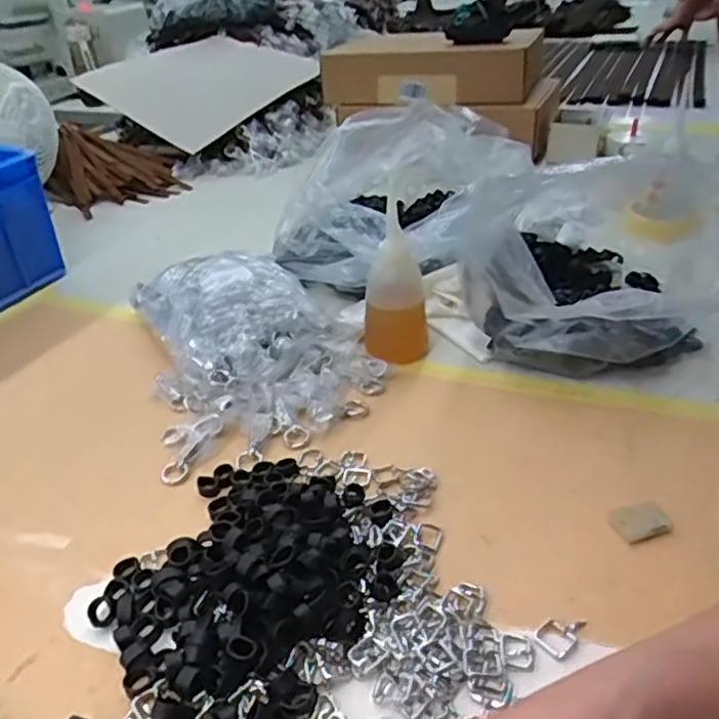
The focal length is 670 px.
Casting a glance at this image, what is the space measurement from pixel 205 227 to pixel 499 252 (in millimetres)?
773

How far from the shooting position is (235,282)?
0.657 metres

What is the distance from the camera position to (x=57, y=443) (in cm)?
59.9

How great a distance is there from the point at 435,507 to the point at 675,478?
0.191 m

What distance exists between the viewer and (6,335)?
2.472ft

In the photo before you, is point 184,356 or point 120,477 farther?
point 184,356

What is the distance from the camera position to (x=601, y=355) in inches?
23.80

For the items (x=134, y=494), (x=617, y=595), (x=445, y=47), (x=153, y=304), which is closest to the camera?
(x=617, y=595)

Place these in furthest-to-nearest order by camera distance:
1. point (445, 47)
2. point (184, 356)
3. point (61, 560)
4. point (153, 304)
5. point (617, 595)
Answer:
point (445, 47) > point (153, 304) > point (184, 356) > point (61, 560) > point (617, 595)

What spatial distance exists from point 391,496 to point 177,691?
203 millimetres

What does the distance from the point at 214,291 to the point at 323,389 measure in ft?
0.510

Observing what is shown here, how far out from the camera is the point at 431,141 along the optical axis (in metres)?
0.883

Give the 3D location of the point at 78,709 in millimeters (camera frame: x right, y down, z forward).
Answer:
(-165, 205, 391)

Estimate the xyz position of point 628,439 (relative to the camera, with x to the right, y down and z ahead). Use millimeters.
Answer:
(225, 67, 557)

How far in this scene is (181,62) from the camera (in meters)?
1.654

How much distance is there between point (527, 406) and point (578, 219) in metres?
0.318

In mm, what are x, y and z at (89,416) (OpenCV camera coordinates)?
(-256, 54, 631)

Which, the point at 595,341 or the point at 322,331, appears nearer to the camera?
the point at 595,341

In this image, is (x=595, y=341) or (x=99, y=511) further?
(x=595, y=341)

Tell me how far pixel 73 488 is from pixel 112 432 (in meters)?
0.069

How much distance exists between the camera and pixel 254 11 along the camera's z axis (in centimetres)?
147.1

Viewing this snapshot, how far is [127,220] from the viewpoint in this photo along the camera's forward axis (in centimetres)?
112.2

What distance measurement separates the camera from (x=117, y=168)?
1175 mm
